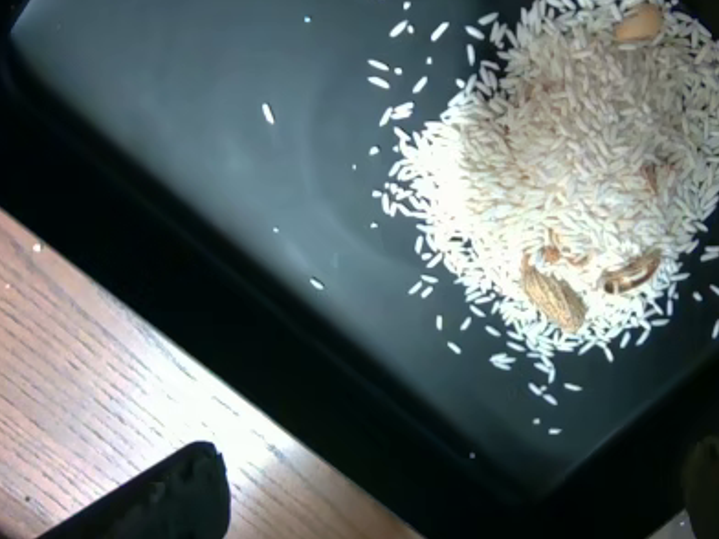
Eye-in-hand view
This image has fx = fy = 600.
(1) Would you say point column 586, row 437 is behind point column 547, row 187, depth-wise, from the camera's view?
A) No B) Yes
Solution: B)
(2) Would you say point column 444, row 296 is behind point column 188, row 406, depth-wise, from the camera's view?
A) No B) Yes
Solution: A)
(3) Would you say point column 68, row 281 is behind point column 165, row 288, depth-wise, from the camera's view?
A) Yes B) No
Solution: A)
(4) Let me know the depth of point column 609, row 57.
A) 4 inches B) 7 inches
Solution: B)
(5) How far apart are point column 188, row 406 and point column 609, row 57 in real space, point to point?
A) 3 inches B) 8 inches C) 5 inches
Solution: B)
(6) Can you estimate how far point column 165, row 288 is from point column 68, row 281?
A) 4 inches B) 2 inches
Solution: B)
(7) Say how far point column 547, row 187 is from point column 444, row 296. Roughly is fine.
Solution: 2 inches.
